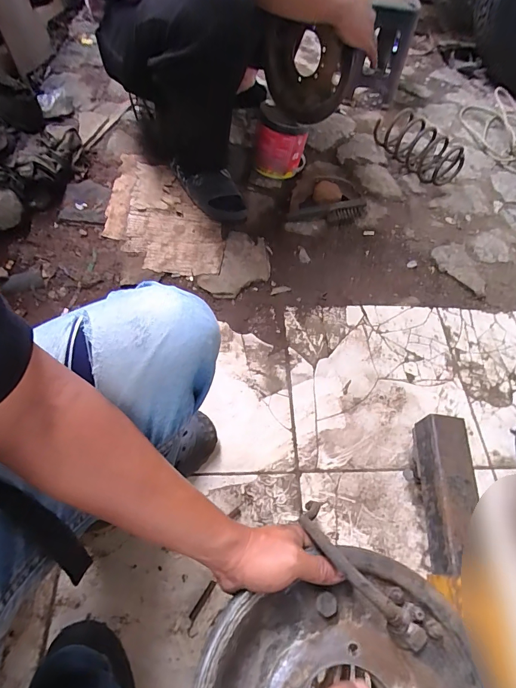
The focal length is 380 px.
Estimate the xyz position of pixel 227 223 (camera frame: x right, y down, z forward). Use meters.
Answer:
(-0.080, -0.320, 0.998)

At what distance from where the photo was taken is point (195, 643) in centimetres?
57.5

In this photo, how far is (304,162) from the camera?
1.184 meters

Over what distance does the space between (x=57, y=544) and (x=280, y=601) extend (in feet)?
0.709

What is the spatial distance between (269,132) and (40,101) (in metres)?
0.635

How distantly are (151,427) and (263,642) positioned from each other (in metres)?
0.232

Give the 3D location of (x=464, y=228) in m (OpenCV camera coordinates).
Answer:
(0.617, -0.345, 1.127)

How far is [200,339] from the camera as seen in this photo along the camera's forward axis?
35.2cm

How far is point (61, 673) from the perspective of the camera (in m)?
0.449

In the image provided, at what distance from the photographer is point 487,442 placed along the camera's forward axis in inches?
31.33

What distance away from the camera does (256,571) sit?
339mm

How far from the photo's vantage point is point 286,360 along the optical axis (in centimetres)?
84.9

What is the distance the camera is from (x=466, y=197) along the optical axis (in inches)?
46.19

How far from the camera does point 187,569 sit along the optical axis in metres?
0.627

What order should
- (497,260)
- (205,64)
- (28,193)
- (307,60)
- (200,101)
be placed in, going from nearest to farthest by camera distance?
(205,64), (200,101), (28,193), (497,260), (307,60)

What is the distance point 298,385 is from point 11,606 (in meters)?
0.594

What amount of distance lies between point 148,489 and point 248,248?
2.528 ft

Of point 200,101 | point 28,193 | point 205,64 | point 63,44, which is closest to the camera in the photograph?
point 205,64

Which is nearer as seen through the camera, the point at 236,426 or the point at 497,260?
the point at 236,426

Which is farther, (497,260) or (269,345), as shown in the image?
(497,260)

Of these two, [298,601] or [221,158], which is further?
[221,158]

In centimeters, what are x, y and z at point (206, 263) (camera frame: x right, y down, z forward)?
(-12.4, -19.5, 91.7)

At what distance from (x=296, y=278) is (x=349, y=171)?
509 mm
